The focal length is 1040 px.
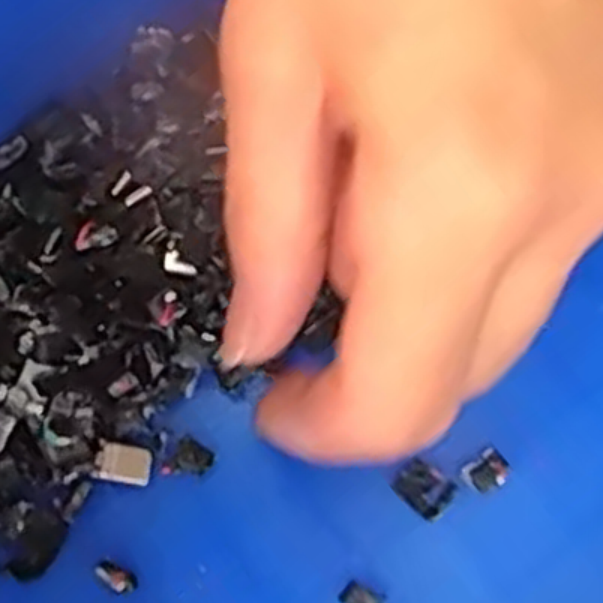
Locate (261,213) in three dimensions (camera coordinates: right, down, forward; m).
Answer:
(-0.006, -0.014, 0.165)

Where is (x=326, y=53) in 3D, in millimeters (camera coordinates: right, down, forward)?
(3, -34, 142)

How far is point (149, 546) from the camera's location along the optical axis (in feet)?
0.71

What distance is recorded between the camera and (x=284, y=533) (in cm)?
21.8

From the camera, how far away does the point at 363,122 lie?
140 millimetres

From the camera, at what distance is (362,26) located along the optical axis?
138mm

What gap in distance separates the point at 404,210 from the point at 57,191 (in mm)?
91

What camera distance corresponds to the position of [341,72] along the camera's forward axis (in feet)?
0.46

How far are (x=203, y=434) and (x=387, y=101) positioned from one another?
106mm

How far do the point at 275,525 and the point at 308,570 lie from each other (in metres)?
0.01

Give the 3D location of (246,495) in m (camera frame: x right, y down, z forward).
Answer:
(-0.012, 0.041, 0.220)

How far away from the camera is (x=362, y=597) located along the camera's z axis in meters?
0.21

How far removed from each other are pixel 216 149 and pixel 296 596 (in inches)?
3.66

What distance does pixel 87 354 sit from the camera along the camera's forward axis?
0.22 m

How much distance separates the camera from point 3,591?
212mm

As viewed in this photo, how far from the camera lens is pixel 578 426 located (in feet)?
0.72
